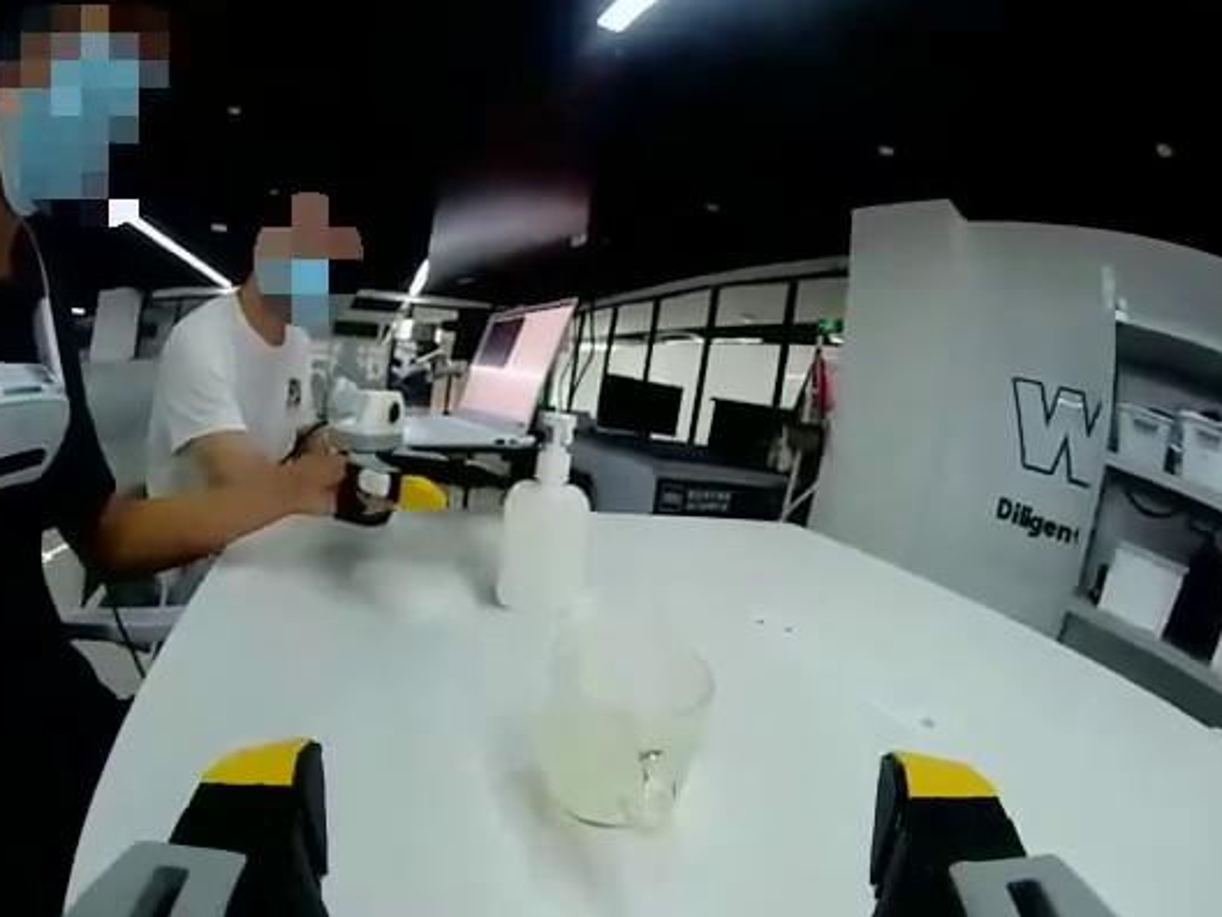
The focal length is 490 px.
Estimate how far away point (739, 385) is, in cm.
380.9
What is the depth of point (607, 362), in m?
5.13
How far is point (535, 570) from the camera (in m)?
0.46
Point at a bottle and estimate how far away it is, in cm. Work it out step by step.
Pixel: (547, 512)
Edge pixels: (503, 511), (588, 516)
Size in pixels = √((588 - 503)² + (516 - 511)²) = 85 px
True size ≈ 8.2 cm
Depth = focal length × true size / size in pixels = 490 × 8.2 / 85 = 47.3 cm
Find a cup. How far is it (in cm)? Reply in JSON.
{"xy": [614, 760], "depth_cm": 20.0}
